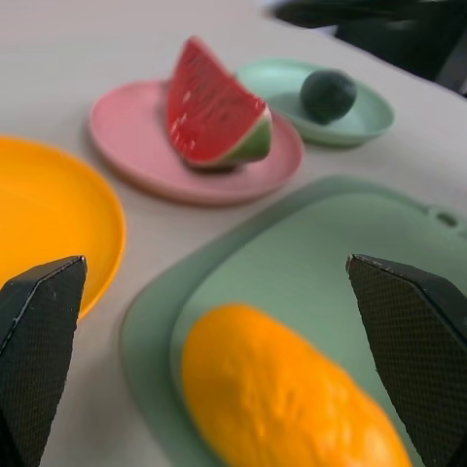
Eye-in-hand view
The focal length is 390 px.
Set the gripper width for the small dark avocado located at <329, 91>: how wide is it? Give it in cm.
5.9
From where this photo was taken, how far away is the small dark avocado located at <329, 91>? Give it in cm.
41.2
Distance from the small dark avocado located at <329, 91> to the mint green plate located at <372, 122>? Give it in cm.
7.4
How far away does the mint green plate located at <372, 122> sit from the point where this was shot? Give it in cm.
44.5
